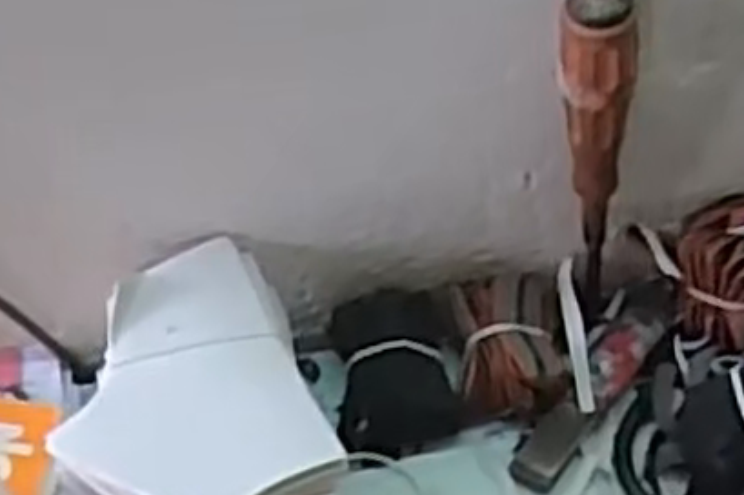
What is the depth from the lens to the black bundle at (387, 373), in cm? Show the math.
Edges: (396, 288), (396, 458)
True size parallel to the image plane ≈ 8.6 cm
Size in pixels = 458 − 288 = 170 px
Focal length ≈ 1330 px
Distance = focal length × true size / size in pixels = 1330 × 8.6 / 170 = 67.3 cm
